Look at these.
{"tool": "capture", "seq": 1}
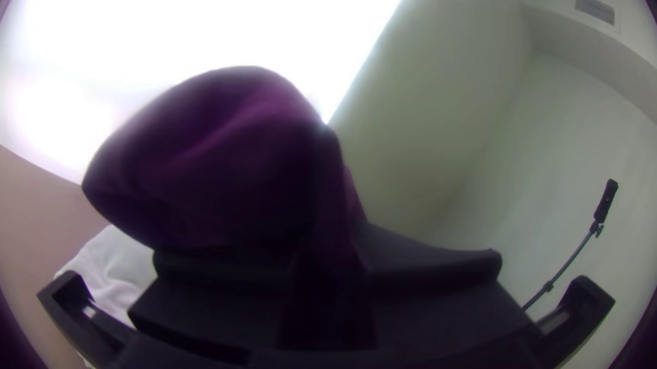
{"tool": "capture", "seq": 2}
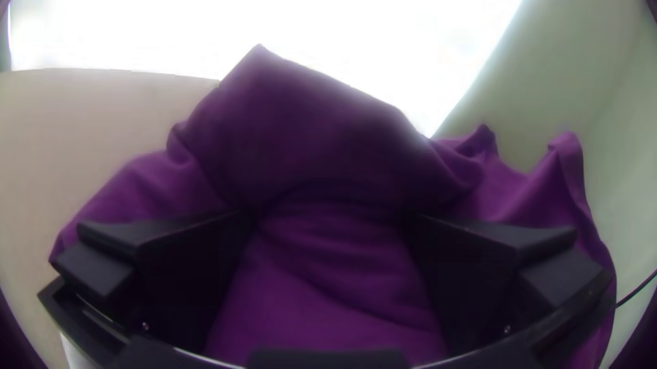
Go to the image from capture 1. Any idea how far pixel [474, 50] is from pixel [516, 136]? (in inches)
21.2
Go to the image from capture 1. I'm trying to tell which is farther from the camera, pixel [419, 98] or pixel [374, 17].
pixel [419, 98]
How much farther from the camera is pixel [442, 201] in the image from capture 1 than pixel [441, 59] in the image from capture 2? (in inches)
28.6
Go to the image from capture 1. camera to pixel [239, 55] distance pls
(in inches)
20.5
